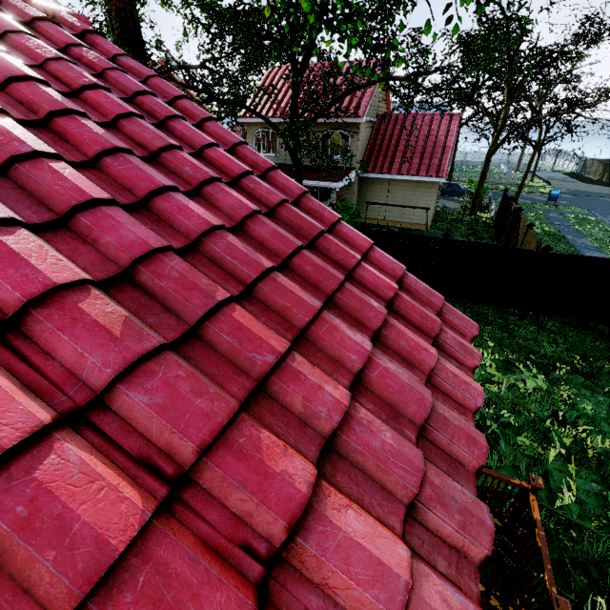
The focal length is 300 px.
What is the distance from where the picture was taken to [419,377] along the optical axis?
8.09ft

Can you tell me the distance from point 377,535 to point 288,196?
3126 millimetres

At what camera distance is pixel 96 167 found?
2.23m

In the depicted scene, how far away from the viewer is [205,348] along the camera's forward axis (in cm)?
170

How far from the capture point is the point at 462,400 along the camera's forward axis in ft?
8.23

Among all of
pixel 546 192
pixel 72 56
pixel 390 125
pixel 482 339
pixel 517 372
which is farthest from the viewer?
pixel 546 192

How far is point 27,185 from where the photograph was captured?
1.79m

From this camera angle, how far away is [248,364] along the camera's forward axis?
171cm

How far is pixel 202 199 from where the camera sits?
2.63 metres

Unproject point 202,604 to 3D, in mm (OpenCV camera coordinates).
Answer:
(-326, 953, 970)

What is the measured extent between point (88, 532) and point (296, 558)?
781 mm

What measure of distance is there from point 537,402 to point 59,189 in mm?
9435

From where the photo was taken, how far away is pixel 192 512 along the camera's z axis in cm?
120

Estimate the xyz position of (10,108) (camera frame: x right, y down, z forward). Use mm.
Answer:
(-2111, -1413, 2189)

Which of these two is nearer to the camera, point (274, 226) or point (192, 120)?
point (274, 226)

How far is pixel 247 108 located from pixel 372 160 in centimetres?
1091

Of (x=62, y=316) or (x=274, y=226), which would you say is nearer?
(x=62, y=316)

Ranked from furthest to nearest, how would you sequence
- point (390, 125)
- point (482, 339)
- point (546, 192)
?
1. point (546, 192)
2. point (390, 125)
3. point (482, 339)

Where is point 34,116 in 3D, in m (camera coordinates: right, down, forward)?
(-1.97, -1.38, 2.23)

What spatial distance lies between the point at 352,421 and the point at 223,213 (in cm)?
196

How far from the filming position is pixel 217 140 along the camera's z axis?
3539 millimetres

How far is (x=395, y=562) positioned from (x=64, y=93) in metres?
4.07

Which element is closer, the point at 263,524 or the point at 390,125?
the point at 263,524
